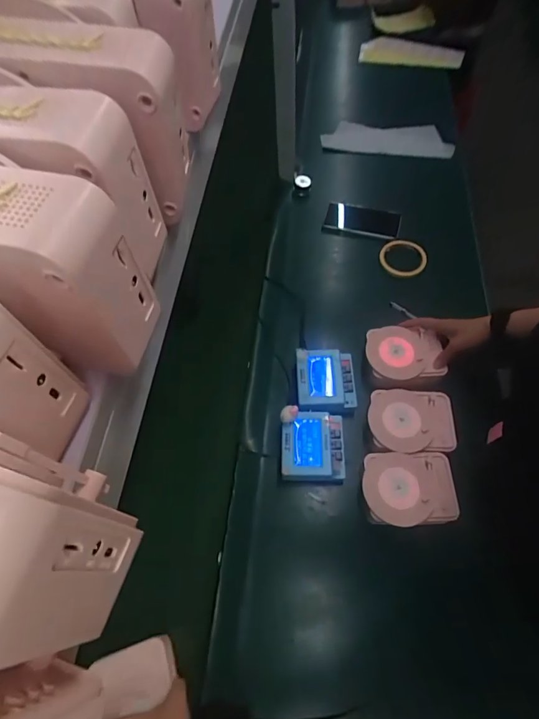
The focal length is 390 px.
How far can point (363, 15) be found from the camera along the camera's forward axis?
4.494 ft

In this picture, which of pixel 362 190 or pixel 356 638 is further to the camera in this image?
pixel 362 190

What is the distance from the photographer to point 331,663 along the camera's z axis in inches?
21.33

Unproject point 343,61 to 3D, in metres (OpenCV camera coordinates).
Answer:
(0.269, -1.078, 1.427)

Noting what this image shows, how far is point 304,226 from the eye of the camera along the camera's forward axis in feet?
2.867

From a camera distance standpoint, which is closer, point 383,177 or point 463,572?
point 463,572

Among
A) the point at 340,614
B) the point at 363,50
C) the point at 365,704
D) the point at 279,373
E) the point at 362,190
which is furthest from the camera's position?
the point at 363,50

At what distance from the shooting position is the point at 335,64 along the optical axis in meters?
1.394

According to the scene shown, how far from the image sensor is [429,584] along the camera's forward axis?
1.946 feet

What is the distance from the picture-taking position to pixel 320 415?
629mm

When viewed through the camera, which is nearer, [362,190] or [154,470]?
[154,470]

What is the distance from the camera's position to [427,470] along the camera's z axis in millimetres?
580

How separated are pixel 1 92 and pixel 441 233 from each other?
0.930m

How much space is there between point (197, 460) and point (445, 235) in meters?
0.771

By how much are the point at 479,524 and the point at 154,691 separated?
0.510m

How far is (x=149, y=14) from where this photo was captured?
0.259 m

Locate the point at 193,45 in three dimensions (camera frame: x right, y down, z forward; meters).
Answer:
(-0.054, -0.222, 0.279)

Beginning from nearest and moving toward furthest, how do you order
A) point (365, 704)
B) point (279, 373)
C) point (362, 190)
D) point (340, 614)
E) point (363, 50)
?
point (365, 704) < point (340, 614) < point (279, 373) < point (362, 190) < point (363, 50)

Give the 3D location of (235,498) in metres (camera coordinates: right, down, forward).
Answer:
(-0.054, 0.220, 0.623)

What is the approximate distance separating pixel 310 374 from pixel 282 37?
0.657 m

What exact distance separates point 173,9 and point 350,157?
0.838m

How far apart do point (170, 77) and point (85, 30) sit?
48 millimetres

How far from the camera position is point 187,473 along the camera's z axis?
2.773 feet
